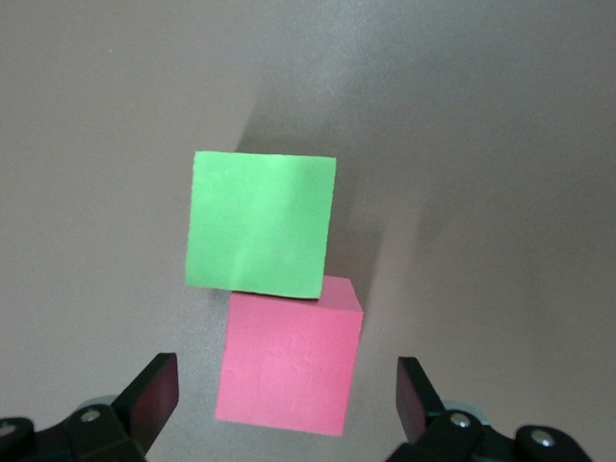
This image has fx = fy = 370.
Q1. Check whether the end effector's approach axis comes within 3 cm of the green block at column 260, row 206.
A1. no

Q2. what correction lines the end effector up with the pink block at column 290, row 346? horizontal and vertical
A2. Correction is 0.1 cm right and 1.2 cm up.

Q3. I'd like the distance from the camera to the green block at column 260, row 206.
A3. The depth is 15.8 cm.

